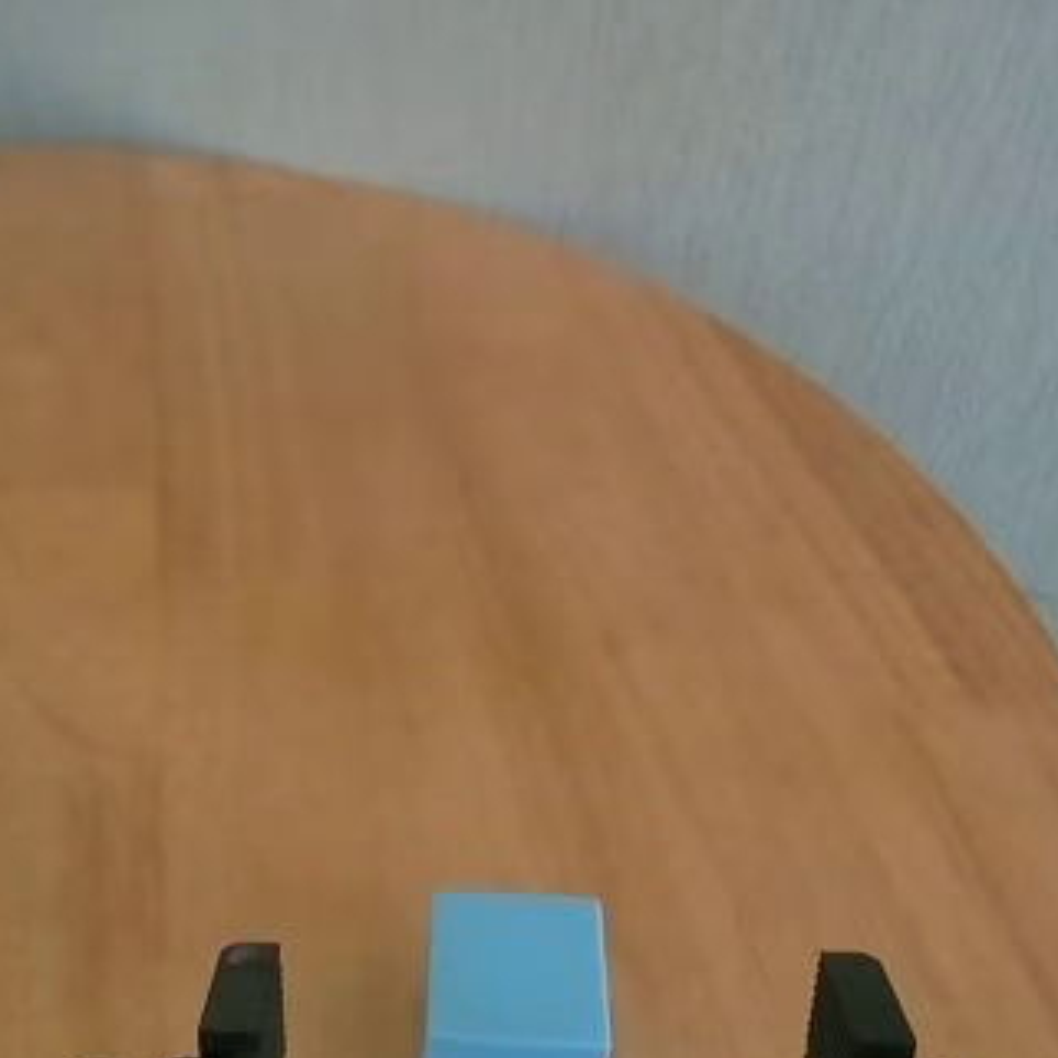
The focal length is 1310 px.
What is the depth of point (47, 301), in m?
0.44
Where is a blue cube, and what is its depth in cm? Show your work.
Location: (519, 993)
Endpoints: (431, 1009), (609, 1022)
Apparent size = √((609 - 431)² + (1022 - 1009)²) = 178 px
Actual size ≈ 2.9 cm
Depth = focal length × actual size / apparent size = 1310 × 2.9 / 178 = 21.3 cm
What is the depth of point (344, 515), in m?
0.36
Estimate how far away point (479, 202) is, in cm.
52.3
